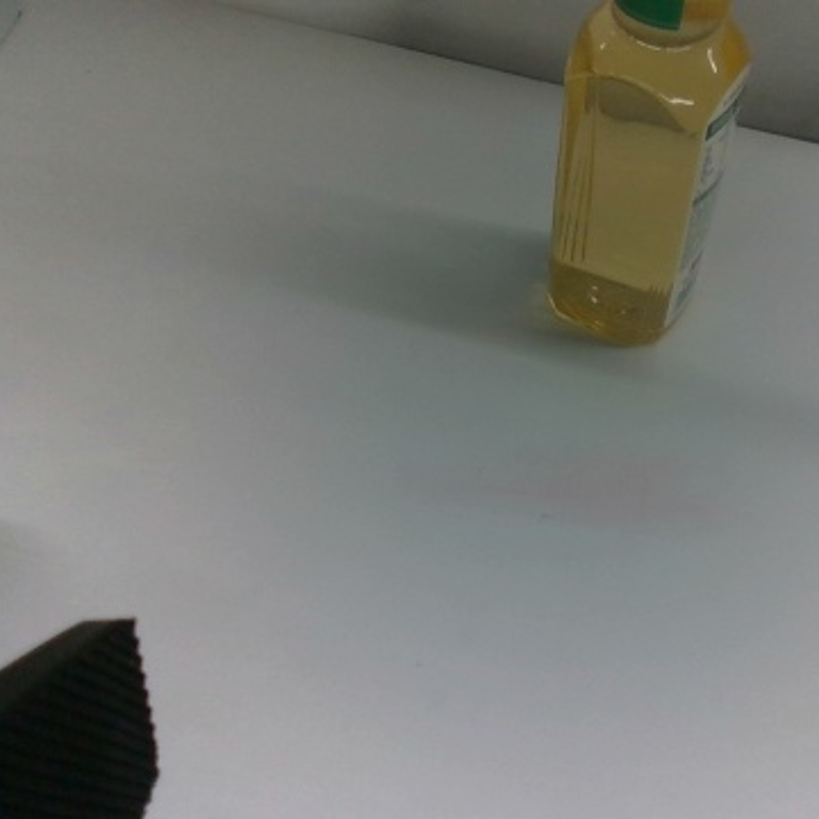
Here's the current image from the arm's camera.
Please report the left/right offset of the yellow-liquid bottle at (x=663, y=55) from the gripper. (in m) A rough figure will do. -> 0.03 right
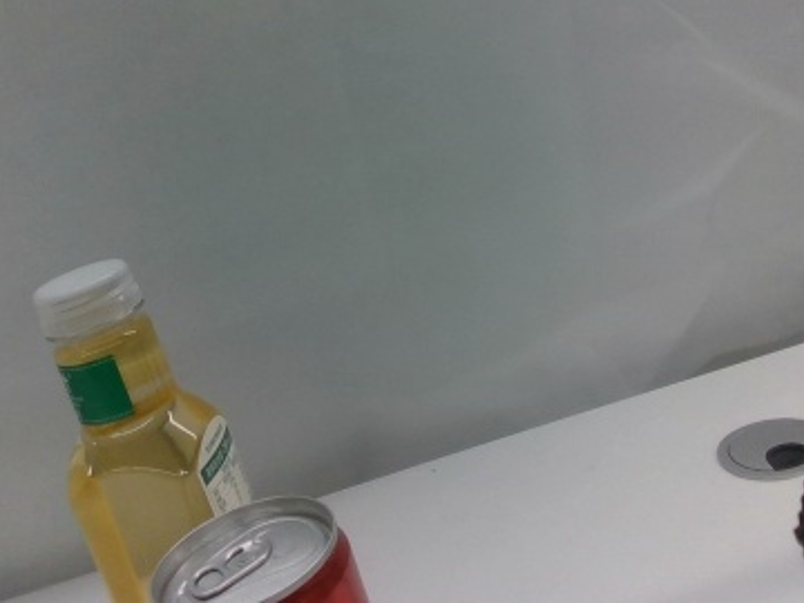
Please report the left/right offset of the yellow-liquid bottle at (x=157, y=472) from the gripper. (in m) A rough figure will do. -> 0.09 left
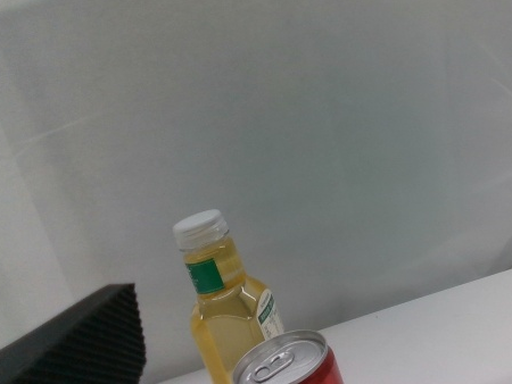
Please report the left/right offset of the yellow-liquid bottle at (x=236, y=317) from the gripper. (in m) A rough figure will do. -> 0.09 left
